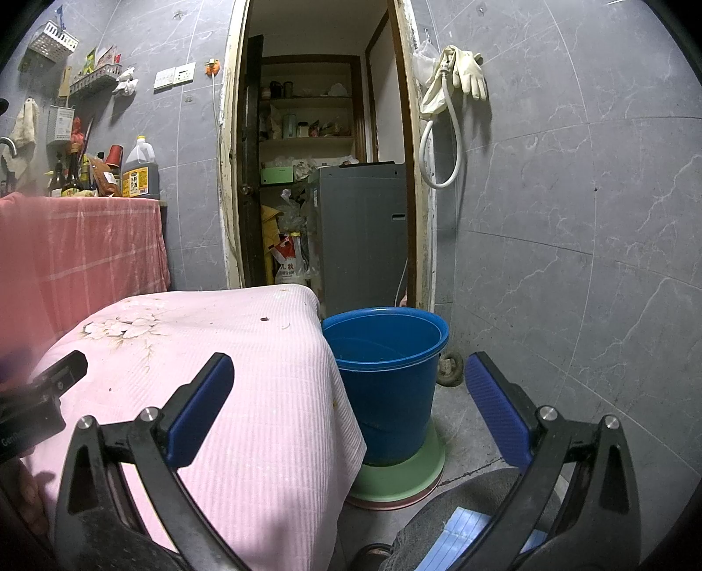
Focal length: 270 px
Prompt: Compute the depth of the surface at (257, 334) in camera coordinates.
A. 54.3 centimeters B. 175.4 centimeters C. 30.2 centimeters D. 97.6 centimeters
Response: C

Prompt: Compute the depth of the surface at (417, 152) in camera coordinates.
A. 91.8 centimeters B. 189.0 centimeters C. 21.6 centimeters D. 44.5 centimeters
Response: A

Prompt: Compute the depth of the surface at (282, 499) in camera coordinates.
A. 12.8 centimeters B. 19.1 centimeters
Response: A

